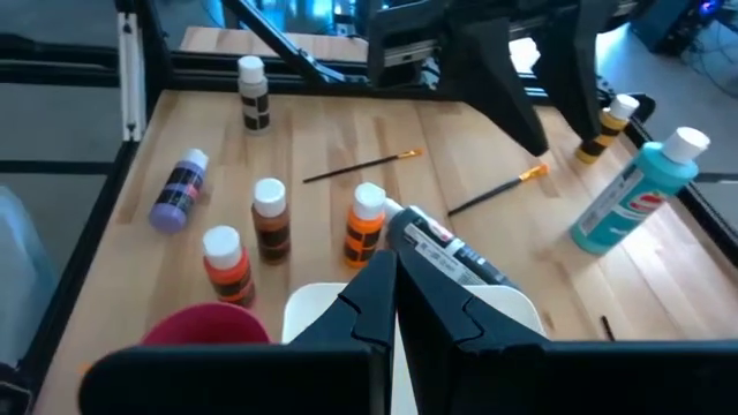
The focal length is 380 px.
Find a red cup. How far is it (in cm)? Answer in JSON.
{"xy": [211, 323], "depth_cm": 22.2}
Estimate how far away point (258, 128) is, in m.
0.49
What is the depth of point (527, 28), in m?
0.23
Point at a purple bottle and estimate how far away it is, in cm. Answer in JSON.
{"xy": [178, 196], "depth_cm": 38.2}
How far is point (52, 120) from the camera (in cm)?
157.1
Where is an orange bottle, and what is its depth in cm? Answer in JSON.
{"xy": [364, 224], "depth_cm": 33.6}
